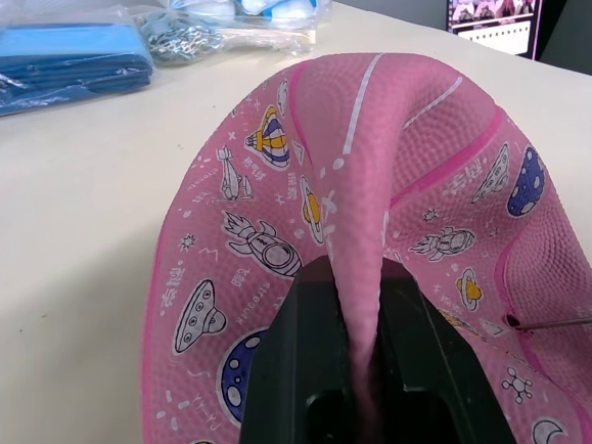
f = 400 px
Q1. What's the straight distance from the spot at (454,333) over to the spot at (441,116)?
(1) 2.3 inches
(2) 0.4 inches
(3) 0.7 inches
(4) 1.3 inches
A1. (1)

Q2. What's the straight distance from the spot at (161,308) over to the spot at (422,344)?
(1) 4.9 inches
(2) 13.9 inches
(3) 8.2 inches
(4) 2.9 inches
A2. (4)

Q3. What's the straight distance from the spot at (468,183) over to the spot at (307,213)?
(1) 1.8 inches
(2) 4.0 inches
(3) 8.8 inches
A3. (1)

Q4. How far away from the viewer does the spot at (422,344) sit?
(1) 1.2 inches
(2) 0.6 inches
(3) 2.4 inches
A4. (3)

